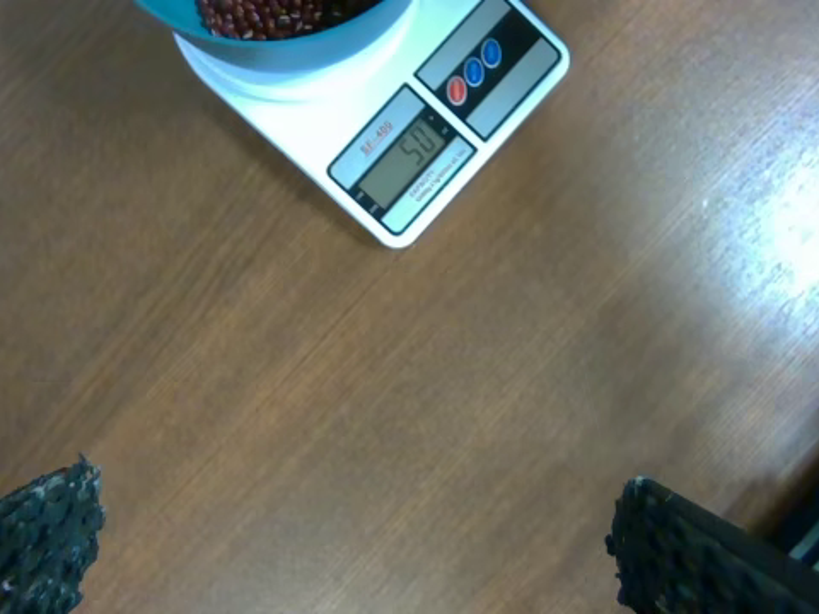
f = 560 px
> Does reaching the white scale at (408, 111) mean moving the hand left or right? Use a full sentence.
For alignment with the white scale at (408, 111), the direction of travel is right.
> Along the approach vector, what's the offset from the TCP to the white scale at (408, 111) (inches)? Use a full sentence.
Projected onto the approach axis, the distance from the fingertips to the white scale at (408, 111) comes to 10.1 in.
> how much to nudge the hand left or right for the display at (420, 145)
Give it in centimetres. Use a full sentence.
In the left-right direction, the display at (420, 145) is displaced from the claw by 3.0 cm to the right.
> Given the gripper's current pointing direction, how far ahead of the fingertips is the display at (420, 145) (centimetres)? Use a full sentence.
To be level with the display at (420, 145), the gripper must still advance 24.8 cm.
